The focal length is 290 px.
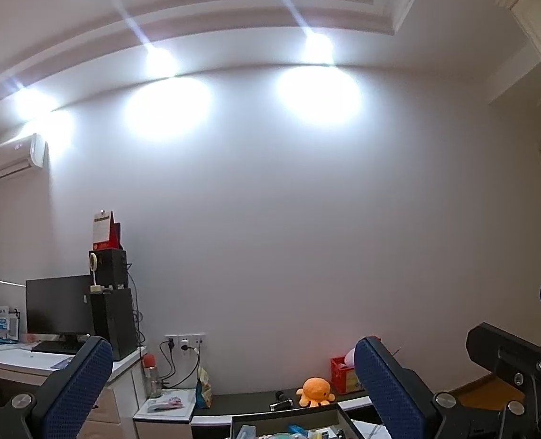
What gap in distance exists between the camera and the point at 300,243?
1.70 meters

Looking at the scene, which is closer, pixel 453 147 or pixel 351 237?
pixel 351 237

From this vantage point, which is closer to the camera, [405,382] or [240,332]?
[405,382]

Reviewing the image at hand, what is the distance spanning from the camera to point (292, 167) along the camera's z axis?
5.875 ft

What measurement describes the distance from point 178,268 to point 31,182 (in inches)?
54.81

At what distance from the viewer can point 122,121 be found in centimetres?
178.0

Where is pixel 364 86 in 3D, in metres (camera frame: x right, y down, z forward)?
(0.738, -1.019, 1.985)

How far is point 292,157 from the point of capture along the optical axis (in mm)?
1805

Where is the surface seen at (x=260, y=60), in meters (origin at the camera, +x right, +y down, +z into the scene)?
(-0.037, -1.158, 1.902)

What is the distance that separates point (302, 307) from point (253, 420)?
105.4 cm

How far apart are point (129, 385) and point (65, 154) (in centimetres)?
164.3

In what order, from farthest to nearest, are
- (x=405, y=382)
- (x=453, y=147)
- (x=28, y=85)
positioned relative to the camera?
1. (x=453, y=147)
2. (x=28, y=85)
3. (x=405, y=382)

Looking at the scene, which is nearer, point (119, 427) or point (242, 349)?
point (119, 427)

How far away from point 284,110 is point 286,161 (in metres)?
0.38

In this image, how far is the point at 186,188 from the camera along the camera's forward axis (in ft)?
5.61

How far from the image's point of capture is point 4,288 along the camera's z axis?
1.47 metres

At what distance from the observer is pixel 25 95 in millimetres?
1476

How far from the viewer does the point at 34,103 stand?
5.299 feet

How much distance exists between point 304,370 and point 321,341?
0.20 meters

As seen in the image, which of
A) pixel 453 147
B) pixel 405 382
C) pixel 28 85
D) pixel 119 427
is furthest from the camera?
pixel 453 147

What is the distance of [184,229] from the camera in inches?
65.21

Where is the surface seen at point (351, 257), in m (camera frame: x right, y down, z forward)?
(0.494, 0.222, 1.712)

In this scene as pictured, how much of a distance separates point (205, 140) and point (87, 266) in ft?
3.62
